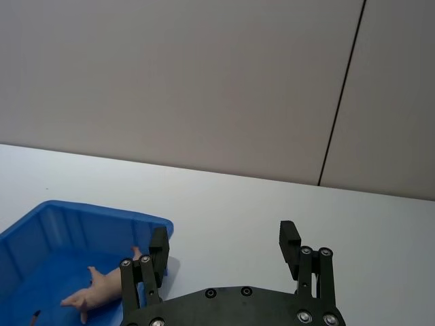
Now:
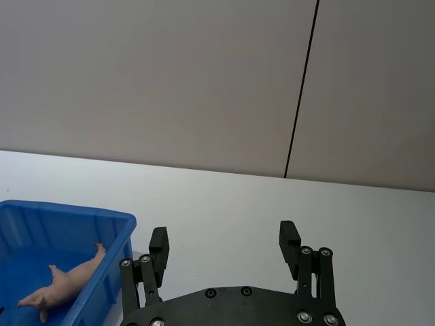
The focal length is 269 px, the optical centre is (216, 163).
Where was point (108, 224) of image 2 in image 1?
[145, 228]
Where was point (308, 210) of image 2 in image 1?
[345, 220]
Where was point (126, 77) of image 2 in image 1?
[161, 81]
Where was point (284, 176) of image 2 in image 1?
[317, 183]
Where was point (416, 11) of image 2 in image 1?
out of view
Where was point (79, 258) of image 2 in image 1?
[116, 260]
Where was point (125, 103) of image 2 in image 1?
[159, 107]
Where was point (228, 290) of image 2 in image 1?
on the gripper
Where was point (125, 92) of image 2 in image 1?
[159, 95]
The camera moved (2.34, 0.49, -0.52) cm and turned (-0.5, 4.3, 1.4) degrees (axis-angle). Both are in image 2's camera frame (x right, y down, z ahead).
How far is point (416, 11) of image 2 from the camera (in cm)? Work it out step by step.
Match in image 1: out of view, so can't triangulate
Depth by eye ~ 39.8 cm
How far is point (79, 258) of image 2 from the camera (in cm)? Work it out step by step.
Match in image 1: (116, 260)
Lens distortion: small
With the camera's turn undone = (116, 260) rotated by (0.5, -4.3, -1.4) degrees = (95, 263)
Parallax in x = 95 - 79 = 16 px
Pixels from centre = 95 - 216 = -121 px
Depth = (focal length * move right - pixels from centre * move ahead) / parallax = (269 * 2.34 - (-121) * (-0.52)) / 16 = (629.46 - 62.92) / 16 = 566.54 / 16 = 35.4 cm
